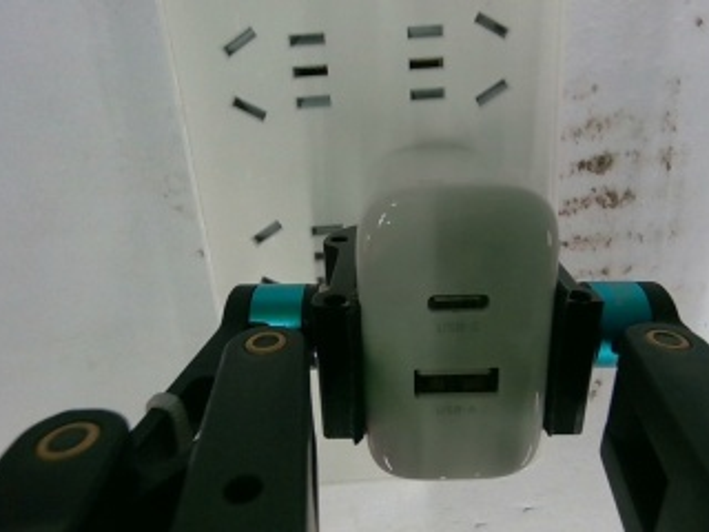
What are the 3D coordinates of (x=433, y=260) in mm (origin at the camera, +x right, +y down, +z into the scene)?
(13, -1, 79)

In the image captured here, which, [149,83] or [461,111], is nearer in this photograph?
[461,111]

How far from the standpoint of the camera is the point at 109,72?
13.4 centimetres

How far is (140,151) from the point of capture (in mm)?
141

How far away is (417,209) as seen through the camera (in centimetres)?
7.7

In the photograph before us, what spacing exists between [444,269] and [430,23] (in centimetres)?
5.6

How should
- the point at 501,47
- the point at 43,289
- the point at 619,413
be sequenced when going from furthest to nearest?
the point at 43,289 → the point at 501,47 → the point at 619,413

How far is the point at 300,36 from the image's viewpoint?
0.337ft

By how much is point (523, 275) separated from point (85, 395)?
0.507 feet

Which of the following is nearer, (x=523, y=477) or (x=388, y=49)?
(x=388, y=49)

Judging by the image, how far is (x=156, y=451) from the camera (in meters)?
0.067

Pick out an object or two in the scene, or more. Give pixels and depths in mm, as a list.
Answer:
- white USB charger (457, 333): 82 mm

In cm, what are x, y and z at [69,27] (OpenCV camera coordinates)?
(-7.5, -6.3, 13.1)

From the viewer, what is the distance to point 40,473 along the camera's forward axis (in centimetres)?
5.4

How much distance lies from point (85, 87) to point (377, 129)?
85 millimetres

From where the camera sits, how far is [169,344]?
0.161 meters

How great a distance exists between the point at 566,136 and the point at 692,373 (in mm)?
88

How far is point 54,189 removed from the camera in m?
0.146
